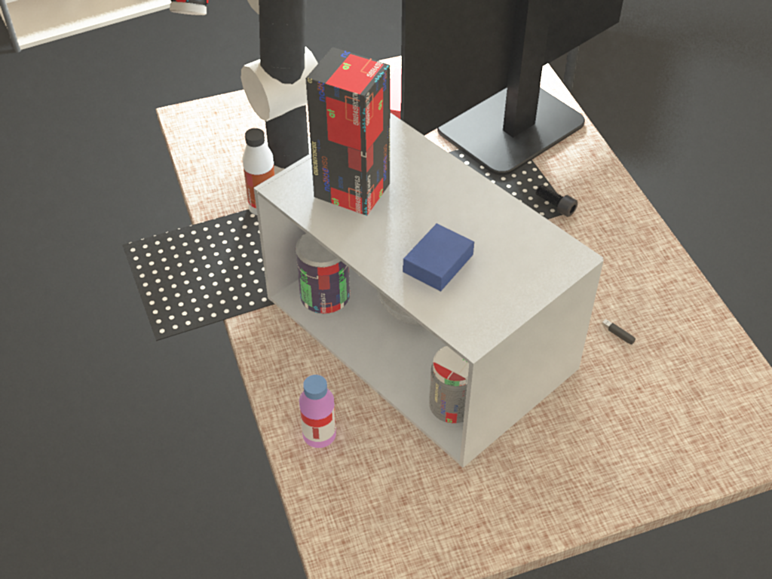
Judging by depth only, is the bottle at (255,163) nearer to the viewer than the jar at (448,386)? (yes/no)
No

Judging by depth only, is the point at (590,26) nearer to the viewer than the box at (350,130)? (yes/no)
No

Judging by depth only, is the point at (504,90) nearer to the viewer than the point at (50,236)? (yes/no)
Yes

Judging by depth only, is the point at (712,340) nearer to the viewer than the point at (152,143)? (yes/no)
Yes

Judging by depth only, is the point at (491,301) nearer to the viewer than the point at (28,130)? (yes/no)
Yes

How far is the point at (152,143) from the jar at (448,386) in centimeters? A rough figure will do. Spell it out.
One hundred sixty-nine centimetres

